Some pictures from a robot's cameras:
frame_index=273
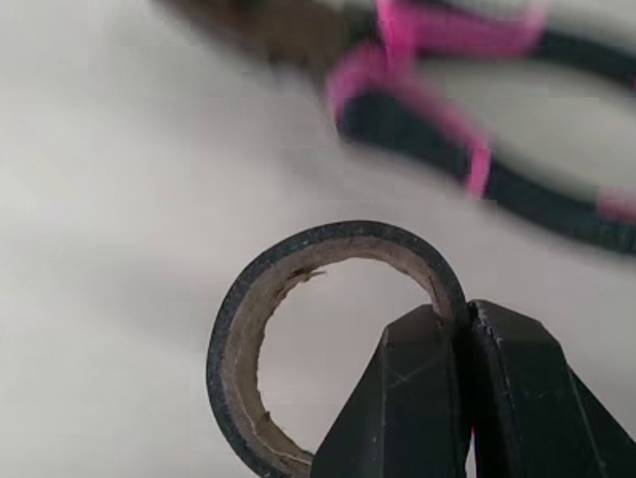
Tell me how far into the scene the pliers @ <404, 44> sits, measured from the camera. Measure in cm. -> 14.4
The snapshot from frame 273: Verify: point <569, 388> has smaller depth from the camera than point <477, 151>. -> yes
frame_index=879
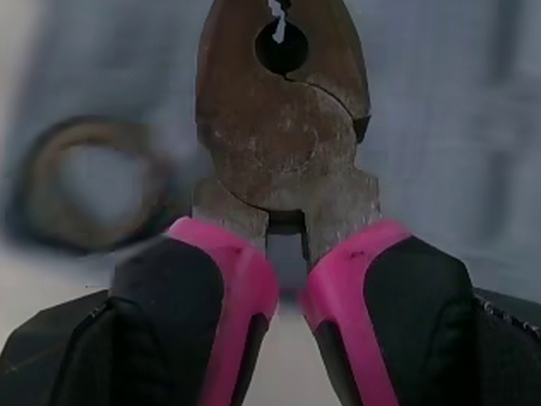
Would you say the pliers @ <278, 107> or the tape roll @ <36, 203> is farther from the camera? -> tape roll
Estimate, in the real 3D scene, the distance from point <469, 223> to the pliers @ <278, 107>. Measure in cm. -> 11.8
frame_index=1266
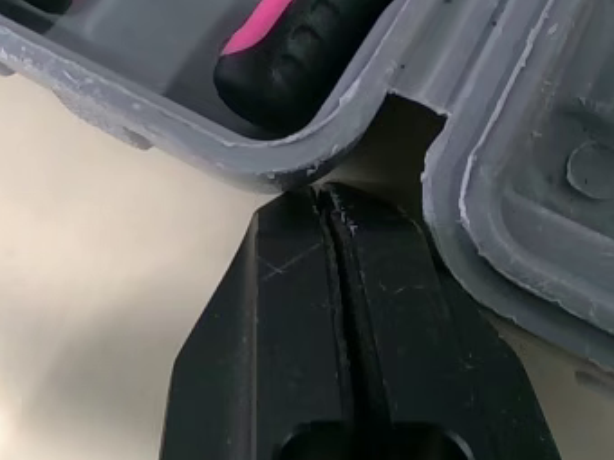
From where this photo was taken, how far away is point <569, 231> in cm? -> 7.8
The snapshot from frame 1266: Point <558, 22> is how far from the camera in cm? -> 8.1
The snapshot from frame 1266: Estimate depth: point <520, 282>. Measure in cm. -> 7.4
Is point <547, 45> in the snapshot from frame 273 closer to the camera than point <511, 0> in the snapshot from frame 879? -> yes
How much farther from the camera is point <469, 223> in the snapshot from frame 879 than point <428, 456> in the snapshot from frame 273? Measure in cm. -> 15.0
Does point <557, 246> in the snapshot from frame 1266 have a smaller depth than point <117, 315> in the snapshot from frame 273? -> yes
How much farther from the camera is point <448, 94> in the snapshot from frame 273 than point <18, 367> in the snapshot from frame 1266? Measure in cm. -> 4.8
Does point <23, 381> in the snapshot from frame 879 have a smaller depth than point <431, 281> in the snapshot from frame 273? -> yes
